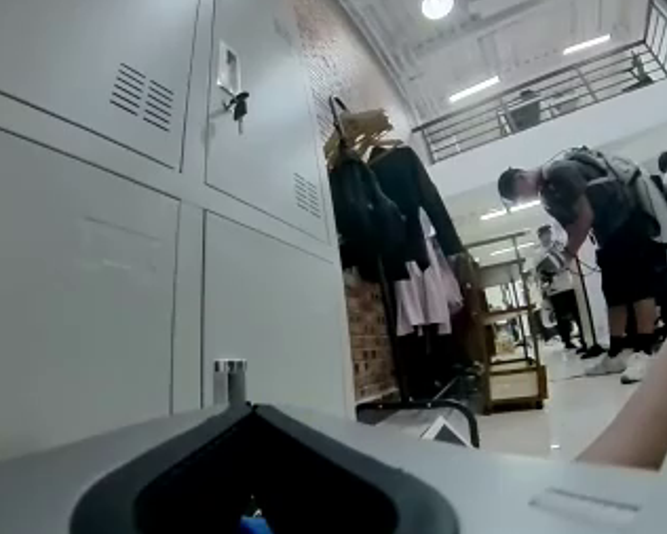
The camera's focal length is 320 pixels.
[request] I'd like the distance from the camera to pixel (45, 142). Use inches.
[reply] About 6.3 in from the camera.
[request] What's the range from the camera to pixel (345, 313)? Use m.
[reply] Looks like 0.513 m.
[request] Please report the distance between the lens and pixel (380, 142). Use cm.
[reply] 159.4 cm, roughly.
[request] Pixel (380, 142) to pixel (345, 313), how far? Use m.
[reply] approx 1.312 m
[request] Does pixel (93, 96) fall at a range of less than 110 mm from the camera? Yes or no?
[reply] No
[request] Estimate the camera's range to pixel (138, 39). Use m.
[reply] Approximately 0.256 m.
